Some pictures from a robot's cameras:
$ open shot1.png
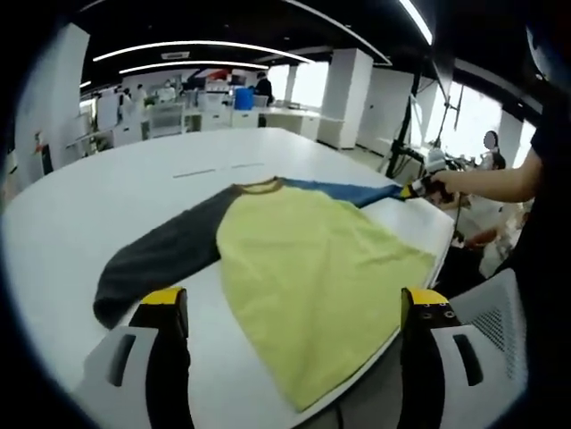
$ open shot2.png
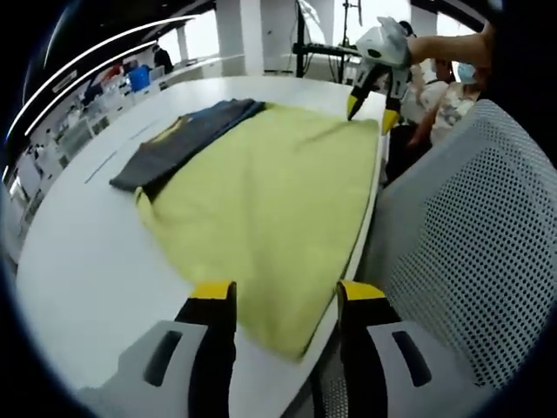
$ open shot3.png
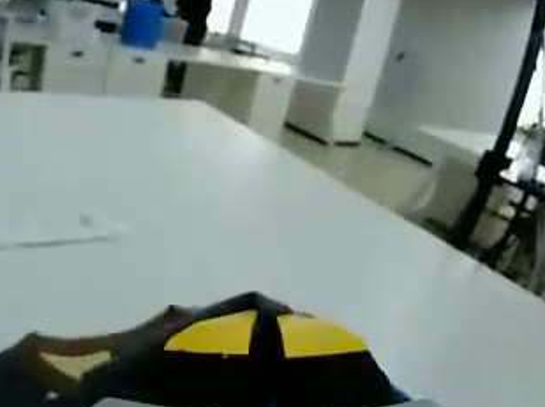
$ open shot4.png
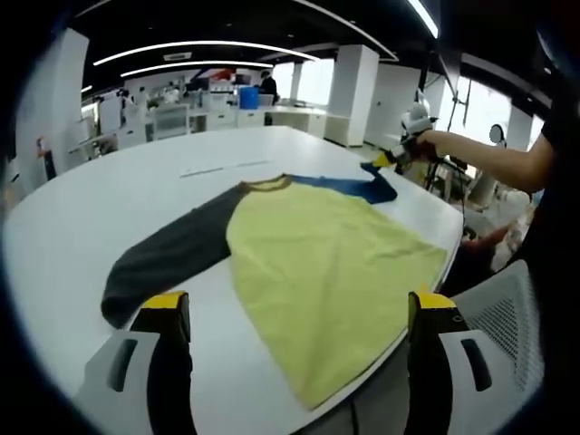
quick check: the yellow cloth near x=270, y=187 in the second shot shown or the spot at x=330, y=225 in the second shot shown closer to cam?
Measured from the camera, the closer of the yellow cloth near x=270, y=187 in the second shot shown and the spot at x=330, y=225 in the second shot shown is the spot at x=330, y=225 in the second shot shown.
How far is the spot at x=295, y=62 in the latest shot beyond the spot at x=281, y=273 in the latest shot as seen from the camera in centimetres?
Seen from the camera, the spot at x=295, y=62 in the latest shot lies further off than the spot at x=281, y=273 in the latest shot by about 496 cm.
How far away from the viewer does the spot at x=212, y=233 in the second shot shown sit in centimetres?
Along the camera's viewing axis, the spot at x=212, y=233 in the second shot shown is 16 cm out.
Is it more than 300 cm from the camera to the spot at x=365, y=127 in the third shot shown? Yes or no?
yes
